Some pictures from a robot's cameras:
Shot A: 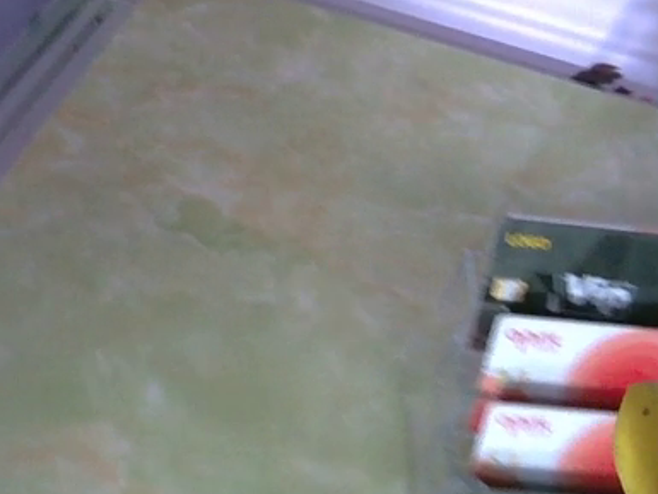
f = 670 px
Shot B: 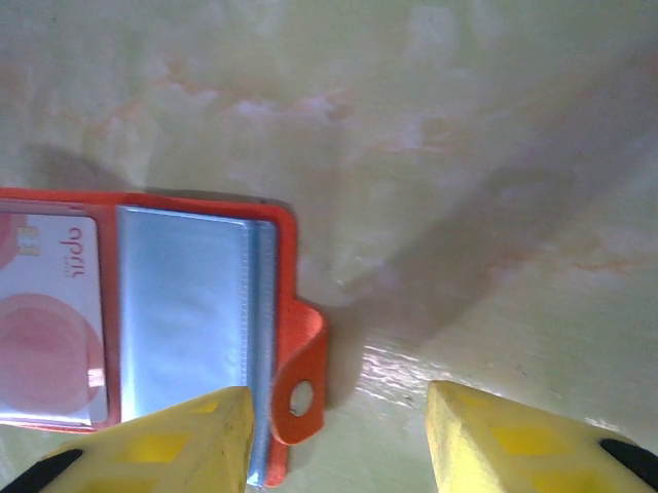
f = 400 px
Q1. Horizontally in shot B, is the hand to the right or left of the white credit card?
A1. Right

